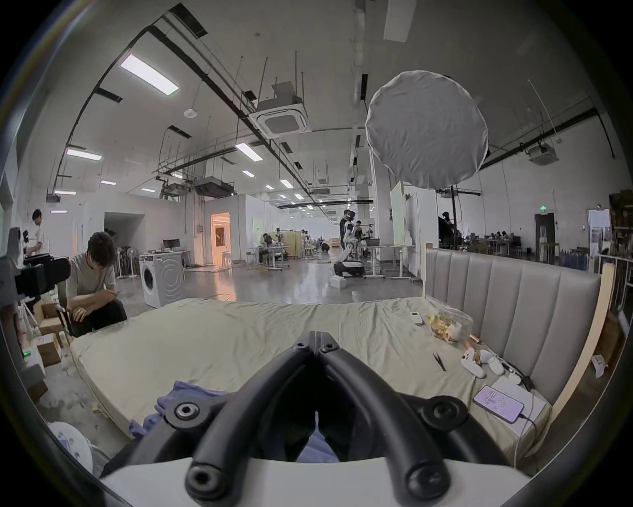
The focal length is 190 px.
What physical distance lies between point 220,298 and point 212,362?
2820mm

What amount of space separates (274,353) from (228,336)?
0.285 m

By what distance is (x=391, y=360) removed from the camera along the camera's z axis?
0.574m

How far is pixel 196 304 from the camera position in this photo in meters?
1.242

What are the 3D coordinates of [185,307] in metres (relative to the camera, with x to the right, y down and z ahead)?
(-1.004, 0.407, 1.164)

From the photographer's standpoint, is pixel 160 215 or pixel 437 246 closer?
pixel 437 246

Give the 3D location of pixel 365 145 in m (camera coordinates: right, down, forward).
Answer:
(1.930, -4.323, 6.508)

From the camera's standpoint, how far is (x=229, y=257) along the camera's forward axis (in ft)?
22.602

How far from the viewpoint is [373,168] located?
5849 mm

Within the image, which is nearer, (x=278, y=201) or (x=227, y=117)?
(x=227, y=117)

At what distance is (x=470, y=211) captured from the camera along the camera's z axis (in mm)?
6350

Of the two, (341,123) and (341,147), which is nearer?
(341,123)

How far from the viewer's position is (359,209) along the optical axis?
7.564 m

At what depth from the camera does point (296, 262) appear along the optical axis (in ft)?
23.667

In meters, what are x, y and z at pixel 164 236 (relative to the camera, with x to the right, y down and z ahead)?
(-6.098, -0.685, 5.844)

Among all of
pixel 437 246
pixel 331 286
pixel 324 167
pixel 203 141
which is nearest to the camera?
pixel 437 246

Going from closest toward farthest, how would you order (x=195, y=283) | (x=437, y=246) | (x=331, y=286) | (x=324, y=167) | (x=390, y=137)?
(x=390, y=137)
(x=437, y=246)
(x=331, y=286)
(x=195, y=283)
(x=324, y=167)

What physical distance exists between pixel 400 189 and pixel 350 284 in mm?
2410

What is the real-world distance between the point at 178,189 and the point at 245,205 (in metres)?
3.117

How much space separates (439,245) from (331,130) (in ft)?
19.681

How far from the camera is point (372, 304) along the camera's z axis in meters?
1.169

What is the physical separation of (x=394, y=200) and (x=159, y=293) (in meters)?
5.278

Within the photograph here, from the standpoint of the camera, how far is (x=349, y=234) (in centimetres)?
429.2
